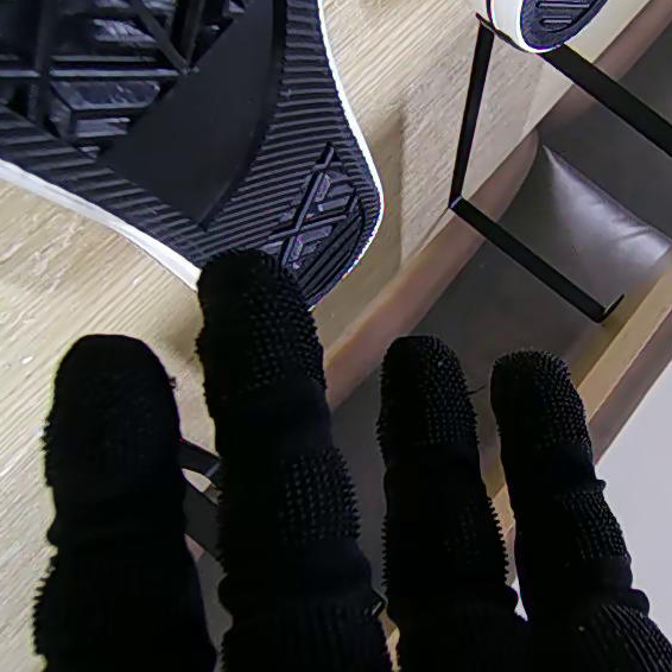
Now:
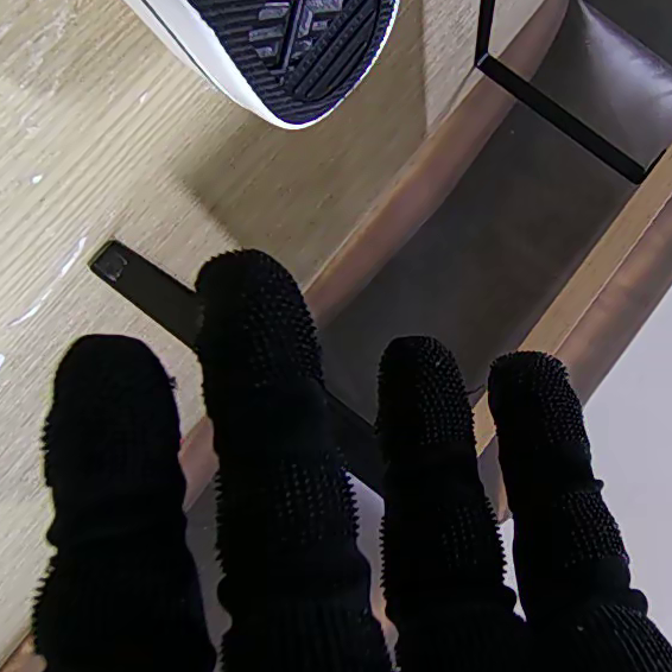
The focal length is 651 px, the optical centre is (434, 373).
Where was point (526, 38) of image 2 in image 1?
[496, 182]
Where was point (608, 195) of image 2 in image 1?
[572, 331]
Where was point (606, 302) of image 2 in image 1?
hidden
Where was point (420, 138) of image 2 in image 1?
[395, 271]
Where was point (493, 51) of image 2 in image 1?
[465, 194]
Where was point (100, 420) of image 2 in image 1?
on the gripper
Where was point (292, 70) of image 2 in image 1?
hidden
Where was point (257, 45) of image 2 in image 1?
hidden
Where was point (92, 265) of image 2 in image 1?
hidden
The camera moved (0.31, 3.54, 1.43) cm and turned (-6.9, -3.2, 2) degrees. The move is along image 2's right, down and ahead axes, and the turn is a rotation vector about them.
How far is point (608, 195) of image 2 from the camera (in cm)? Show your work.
Match in image 1: (572, 331)
Lens distortion: small
With the camera's turn undone = (572, 331) rotated by (6.9, 3.2, -2) degrees = (610, 245)
Disparity in y = 245 - 195 = 50 px
Pixels from centre = 245 - 373 = -128 px
Depth = (focal length * move down - pixels from centre * move ahead) / disparity = (651 * 3.54 - (-128) * 1.43) / 50 = (2304.54 - (-183.04)) / 50 = 2487.58 / 50 = 49.8 cm
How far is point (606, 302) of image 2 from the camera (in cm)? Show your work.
Match in image 1: hidden, so can't triangulate
Depth by eye ≈ 49.2 cm
